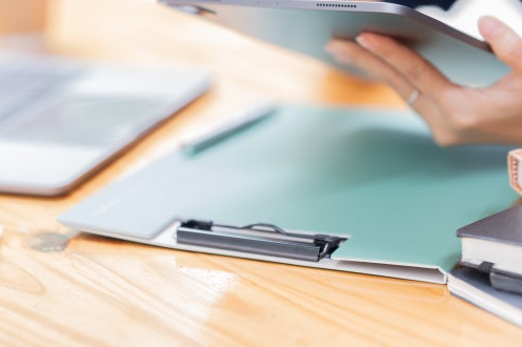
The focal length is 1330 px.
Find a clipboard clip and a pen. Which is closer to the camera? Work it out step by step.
Clipboard clip: pixel (257, 240), depth ≈ 82.7 cm
Pen: pixel (228, 127), depth ≈ 102.1 cm
Compare the depths: 82.7 < 102.1
Answer: clipboard clip
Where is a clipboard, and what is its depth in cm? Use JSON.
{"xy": [312, 194], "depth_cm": 90.1}
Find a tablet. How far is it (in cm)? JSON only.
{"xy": [347, 25], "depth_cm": 87.3}
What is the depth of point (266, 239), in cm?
83.1
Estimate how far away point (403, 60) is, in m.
0.897
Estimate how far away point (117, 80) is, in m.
1.149
